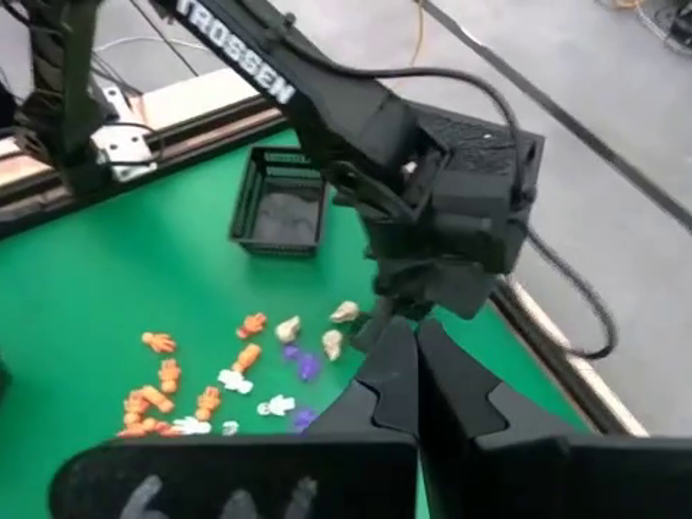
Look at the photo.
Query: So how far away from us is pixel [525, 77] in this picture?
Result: Looks like 215.9 centimeters.
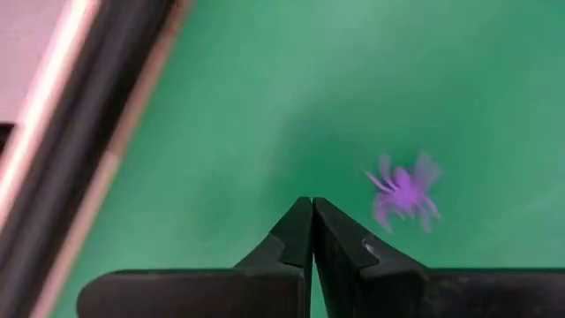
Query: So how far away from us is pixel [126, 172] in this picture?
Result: Looks like 13.8 centimeters.
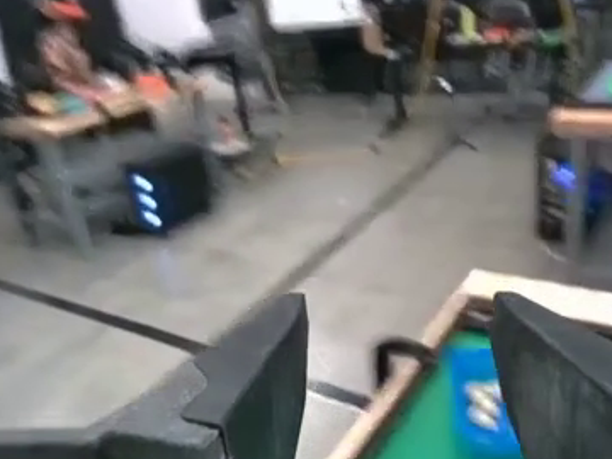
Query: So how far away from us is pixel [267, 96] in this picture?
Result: Looks like 534.0 centimeters.
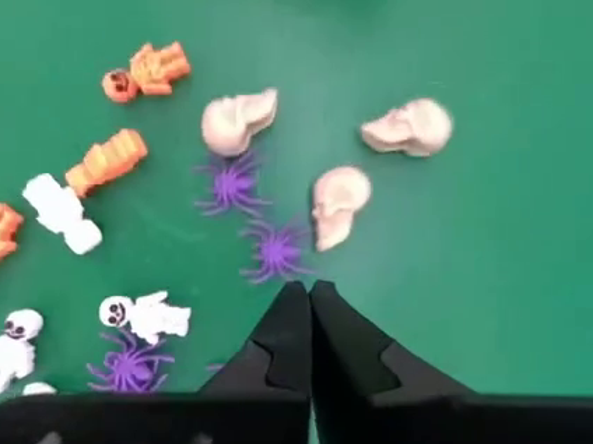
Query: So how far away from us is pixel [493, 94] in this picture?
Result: Looks like 20.9 centimeters.
